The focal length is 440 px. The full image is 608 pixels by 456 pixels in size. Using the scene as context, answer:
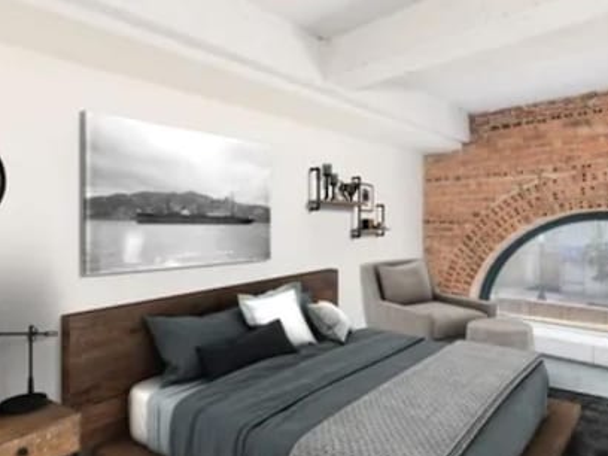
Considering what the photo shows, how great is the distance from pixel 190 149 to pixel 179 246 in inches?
25.1

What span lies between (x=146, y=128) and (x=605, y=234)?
4.20 meters

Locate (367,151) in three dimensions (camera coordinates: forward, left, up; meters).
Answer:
(4.42, -0.67, 0.78)

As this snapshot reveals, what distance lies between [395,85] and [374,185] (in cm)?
114

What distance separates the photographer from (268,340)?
2721mm

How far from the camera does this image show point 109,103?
270 centimetres

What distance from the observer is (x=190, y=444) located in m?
2.11

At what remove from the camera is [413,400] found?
1987 millimetres

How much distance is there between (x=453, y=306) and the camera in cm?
418

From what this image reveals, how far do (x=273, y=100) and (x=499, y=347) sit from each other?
90.3 inches

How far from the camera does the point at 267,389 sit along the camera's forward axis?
2.25 metres

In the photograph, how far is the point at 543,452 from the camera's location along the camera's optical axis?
81.2 inches

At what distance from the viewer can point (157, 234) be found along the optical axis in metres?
2.88

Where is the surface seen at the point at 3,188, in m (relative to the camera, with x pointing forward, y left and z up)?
(2.37, 1.43, 0.19)

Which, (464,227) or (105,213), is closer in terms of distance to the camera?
(105,213)

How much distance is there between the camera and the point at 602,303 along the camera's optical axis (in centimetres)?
408

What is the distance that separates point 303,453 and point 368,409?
40 cm

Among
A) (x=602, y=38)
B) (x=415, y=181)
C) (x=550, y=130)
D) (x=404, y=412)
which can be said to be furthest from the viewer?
(x=415, y=181)

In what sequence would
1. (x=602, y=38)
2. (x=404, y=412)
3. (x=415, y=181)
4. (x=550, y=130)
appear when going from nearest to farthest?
(x=404, y=412)
(x=602, y=38)
(x=550, y=130)
(x=415, y=181)

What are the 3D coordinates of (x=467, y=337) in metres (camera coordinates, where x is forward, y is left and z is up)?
(3.61, -1.42, -0.95)

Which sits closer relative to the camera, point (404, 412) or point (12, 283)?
point (404, 412)

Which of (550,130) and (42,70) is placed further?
(550,130)

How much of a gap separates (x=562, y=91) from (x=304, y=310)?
3066 millimetres
